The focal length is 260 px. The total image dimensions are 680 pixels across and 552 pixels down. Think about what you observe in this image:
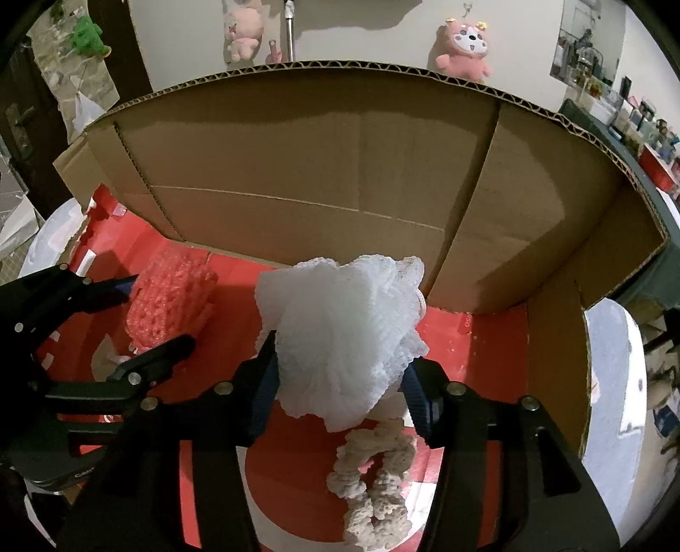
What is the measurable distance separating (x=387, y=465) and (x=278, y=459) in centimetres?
6.4

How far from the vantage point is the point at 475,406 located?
2.55 inches

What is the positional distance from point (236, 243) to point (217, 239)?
0.060 ft

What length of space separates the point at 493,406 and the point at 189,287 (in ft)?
0.544

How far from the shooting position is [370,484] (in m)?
0.111

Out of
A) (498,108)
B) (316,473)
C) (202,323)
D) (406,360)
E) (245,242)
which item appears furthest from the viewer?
(245,242)

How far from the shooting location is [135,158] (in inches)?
5.18

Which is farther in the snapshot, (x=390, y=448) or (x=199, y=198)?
(x=199, y=198)

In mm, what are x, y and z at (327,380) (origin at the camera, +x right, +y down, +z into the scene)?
(-4, 42, 95)

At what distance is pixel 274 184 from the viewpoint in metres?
0.127

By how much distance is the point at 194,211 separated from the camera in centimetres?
16.8

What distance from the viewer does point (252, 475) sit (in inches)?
4.52

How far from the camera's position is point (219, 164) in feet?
0.403

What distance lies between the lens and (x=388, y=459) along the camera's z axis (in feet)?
0.346

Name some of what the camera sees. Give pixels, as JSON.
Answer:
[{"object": "white mesh puff", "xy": [340, 331]}]

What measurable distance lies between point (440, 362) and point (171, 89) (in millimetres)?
215

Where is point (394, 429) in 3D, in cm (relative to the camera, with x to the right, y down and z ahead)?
(2.8, 7.9, 11.1)
